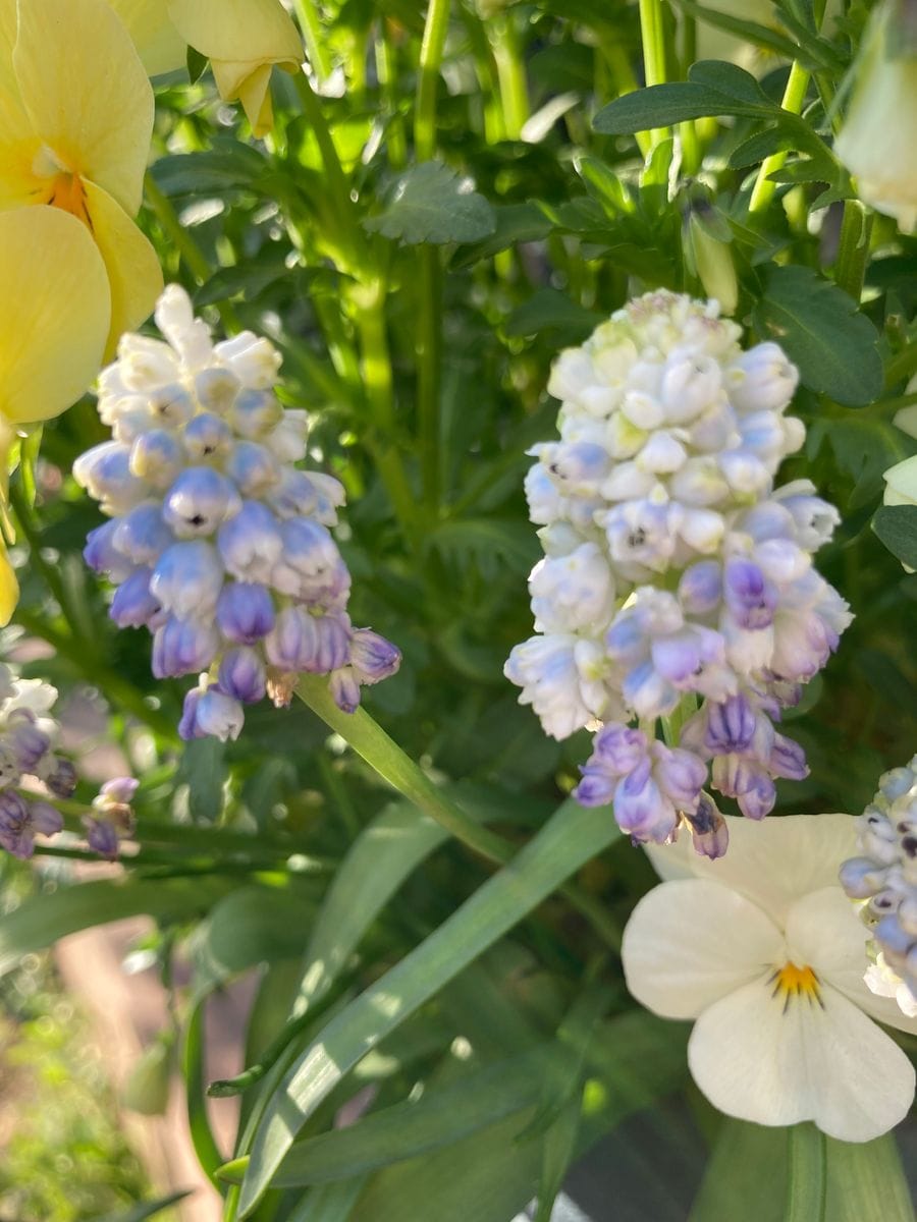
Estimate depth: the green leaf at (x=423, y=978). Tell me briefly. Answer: The depth is 20.3 centimetres.
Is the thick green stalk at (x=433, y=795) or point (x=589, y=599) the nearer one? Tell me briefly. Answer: It's point (x=589, y=599).
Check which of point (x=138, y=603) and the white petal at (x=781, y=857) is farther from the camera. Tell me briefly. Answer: Farther: the white petal at (x=781, y=857)
